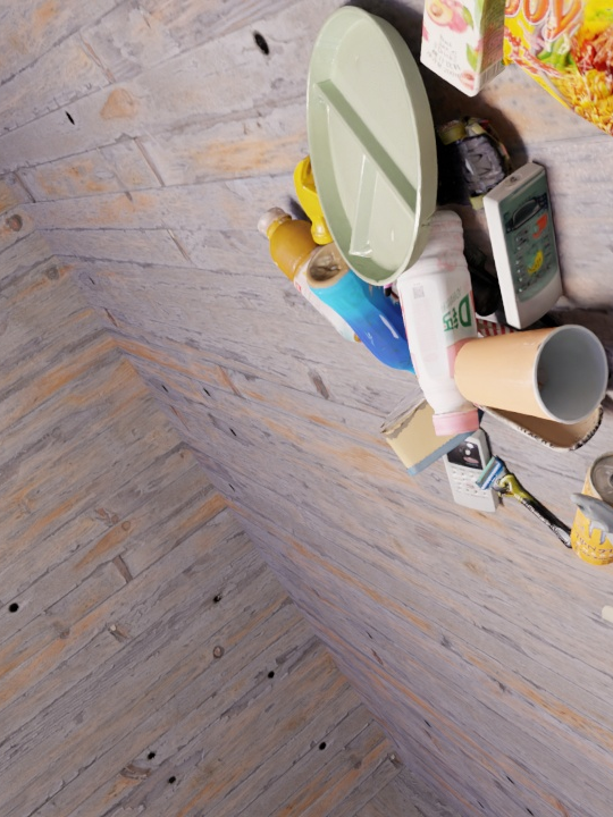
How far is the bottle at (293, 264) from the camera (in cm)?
119.3
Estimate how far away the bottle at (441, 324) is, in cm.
93.3
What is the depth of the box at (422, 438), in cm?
106.5
